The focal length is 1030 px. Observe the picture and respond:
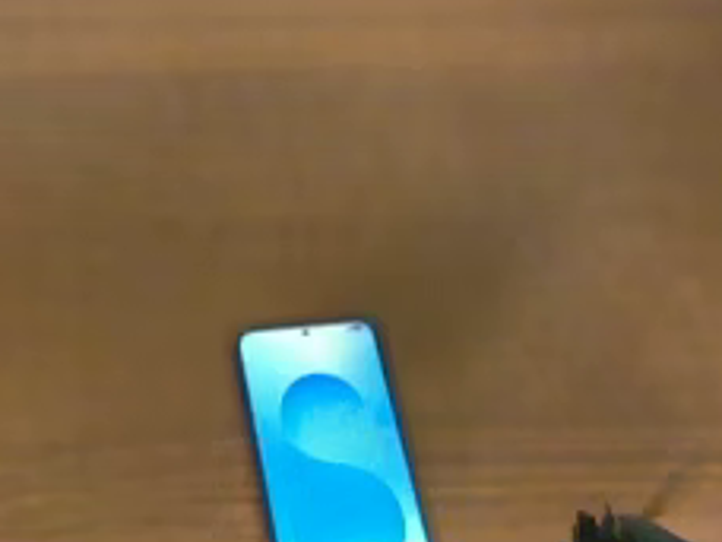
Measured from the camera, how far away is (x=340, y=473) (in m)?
0.529

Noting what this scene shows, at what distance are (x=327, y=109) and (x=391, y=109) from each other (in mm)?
40

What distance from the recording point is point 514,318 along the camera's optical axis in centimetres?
60.3

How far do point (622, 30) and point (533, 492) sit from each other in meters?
0.331

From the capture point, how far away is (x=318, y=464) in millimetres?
527

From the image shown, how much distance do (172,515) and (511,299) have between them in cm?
22.7

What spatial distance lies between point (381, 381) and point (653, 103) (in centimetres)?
28.0

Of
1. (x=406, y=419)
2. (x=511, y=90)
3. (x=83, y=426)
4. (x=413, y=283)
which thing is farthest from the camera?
(x=511, y=90)

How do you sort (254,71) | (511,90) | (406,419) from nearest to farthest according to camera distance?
(406,419), (254,71), (511,90)

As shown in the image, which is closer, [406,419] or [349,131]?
[406,419]

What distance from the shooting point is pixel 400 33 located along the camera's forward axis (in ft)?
2.222

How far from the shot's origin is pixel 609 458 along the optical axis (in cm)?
57.9

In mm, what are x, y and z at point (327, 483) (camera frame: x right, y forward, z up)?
(-18, 524, -104)

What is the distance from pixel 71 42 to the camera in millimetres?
606

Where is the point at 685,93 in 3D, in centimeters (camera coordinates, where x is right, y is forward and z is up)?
(20.1, 71.4, 11.5)

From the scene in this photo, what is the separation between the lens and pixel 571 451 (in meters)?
0.575

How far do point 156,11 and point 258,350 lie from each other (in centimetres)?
23.5

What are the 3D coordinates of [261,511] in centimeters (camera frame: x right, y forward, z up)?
(-5.0, 51.2, -11.7)

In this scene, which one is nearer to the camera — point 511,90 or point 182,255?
point 182,255

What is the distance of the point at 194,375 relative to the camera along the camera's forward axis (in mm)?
533

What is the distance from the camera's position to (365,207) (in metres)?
0.609

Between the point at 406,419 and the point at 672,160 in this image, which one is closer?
the point at 406,419

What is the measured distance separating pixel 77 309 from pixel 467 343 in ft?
0.691
